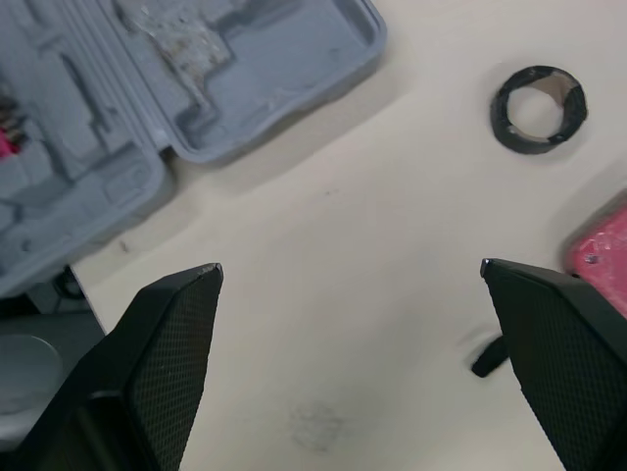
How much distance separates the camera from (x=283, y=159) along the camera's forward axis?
0.207m

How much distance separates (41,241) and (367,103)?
187mm

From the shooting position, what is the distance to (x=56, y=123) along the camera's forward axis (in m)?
0.206

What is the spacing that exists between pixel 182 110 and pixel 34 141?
83mm

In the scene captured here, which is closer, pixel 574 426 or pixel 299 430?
pixel 574 426

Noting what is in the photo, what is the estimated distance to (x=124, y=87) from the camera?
0.204 metres

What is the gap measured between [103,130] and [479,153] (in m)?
0.200

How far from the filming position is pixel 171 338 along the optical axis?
0.069m

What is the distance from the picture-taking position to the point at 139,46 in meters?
0.215

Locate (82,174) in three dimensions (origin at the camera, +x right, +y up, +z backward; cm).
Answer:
(-12.2, 3.2, -20.1)

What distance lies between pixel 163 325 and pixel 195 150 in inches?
5.54

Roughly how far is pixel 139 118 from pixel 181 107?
0.074 feet

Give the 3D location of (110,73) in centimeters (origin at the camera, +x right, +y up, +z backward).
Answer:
(-11.1, 8.8, -20.7)

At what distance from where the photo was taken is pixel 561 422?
0.070 meters

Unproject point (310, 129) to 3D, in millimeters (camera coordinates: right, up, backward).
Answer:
(-3, 57, -208)

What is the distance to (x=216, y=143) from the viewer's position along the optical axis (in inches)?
7.96

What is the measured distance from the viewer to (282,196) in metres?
0.204

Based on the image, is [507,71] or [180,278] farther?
[507,71]

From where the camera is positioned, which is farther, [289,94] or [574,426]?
[289,94]

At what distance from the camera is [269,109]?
18.9 centimetres

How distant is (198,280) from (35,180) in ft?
0.551
